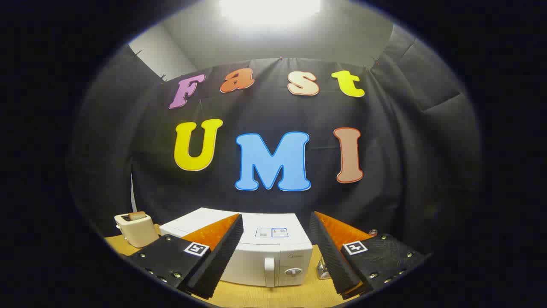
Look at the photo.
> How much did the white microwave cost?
can't tell from the photo
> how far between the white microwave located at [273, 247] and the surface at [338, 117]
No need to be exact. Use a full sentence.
Measured point to point, the white microwave located at [273, 247] and the surface at [338, 117] are 26 inches apart.
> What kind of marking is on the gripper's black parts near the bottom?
black-and-white square tags
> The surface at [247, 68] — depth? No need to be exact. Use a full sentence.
The camera is separated from the surface at [247, 68] by 28 inches.
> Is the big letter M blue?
Yes, the big letter M is blue.
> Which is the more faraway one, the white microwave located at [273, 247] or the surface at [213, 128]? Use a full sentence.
Of the white microwave located at [273, 247] and the surface at [213, 128], the one with the larger depth is the surface at [213, 128].
